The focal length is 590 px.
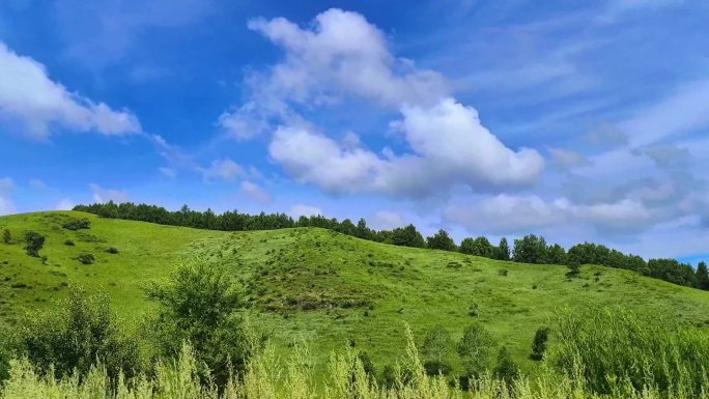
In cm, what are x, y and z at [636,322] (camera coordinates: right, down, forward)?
(2490, 1087, 5219)

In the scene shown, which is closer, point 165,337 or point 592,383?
point 592,383

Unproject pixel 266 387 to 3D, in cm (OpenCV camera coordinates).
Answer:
(-157, 336, 1061)

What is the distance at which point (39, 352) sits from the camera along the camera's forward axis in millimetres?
54969

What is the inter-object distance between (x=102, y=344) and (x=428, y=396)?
5321 centimetres

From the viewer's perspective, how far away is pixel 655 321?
5638cm

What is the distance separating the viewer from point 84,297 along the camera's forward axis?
2285 inches

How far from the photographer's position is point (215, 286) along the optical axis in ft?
201

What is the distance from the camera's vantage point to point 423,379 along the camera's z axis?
33.9 feet

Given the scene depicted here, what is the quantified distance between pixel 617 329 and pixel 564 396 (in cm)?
4633

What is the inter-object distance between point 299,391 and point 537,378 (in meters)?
6.94

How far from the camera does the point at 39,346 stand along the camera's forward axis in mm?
55094

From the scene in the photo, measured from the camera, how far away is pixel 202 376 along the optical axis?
52.0 metres

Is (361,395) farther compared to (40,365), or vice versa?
(40,365)

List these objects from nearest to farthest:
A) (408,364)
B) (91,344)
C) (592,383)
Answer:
1. (408,364)
2. (592,383)
3. (91,344)

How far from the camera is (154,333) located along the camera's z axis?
187 ft

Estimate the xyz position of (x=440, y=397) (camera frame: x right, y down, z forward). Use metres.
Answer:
(1.47, 3.39, 10.15)

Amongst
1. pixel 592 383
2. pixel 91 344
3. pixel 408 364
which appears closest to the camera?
pixel 408 364

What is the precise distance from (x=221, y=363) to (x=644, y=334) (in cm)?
3795

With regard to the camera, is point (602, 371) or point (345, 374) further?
point (602, 371)

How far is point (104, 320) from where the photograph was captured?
189ft

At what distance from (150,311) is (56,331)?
13.7 m

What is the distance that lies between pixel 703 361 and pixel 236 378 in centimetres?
5048
